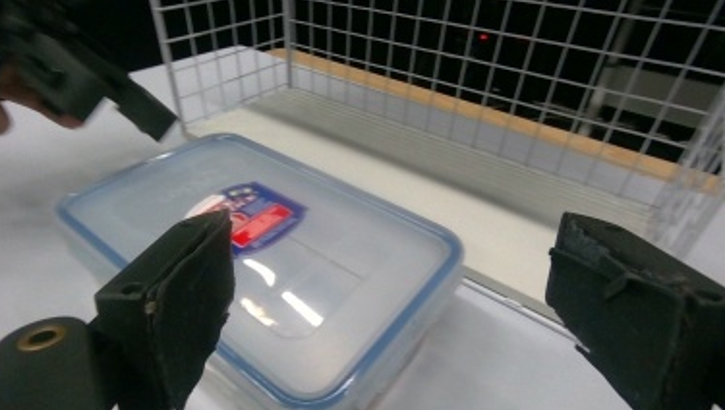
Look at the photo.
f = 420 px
* **container (x, y):** (260, 246)
